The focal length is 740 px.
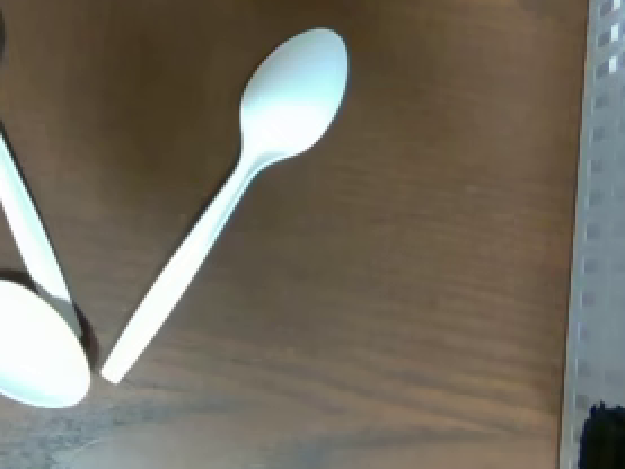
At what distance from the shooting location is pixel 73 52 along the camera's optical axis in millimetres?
287

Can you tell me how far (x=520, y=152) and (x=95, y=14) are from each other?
0.617 feet

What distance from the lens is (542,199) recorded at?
324 mm

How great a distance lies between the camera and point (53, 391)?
27.7 centimetres

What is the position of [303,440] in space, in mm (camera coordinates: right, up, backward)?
(-5, -82, -301)

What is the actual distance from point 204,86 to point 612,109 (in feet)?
0.537

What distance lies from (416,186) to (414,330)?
60 millimetres

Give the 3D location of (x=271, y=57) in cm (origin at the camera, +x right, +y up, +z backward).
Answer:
(-1.8, 7.4, -30.2)

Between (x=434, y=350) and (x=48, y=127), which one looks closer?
(x=48, y=127)

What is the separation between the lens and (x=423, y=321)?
312mm

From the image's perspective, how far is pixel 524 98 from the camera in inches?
12.78

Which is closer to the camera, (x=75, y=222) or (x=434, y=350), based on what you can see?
(x=75, y=222)

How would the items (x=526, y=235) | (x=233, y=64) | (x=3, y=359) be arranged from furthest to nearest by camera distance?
1. (x=526, y=235)
2. (x=233, y=64)
3. (x=3, y=359)

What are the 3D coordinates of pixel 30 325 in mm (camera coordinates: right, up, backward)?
(-109, -35, -274)

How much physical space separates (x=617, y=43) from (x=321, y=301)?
15.7 centimetres

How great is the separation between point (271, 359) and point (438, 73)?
140 mm

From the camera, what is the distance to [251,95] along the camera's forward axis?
0.299 metres

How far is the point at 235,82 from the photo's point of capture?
0.983 feet

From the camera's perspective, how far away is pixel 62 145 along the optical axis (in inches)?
11.21

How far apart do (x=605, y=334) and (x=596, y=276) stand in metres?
0.024

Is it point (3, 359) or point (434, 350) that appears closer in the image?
point (3, 359)

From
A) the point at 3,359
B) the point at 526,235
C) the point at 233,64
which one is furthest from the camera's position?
the point at 526,235

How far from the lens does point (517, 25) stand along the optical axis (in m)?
0.325
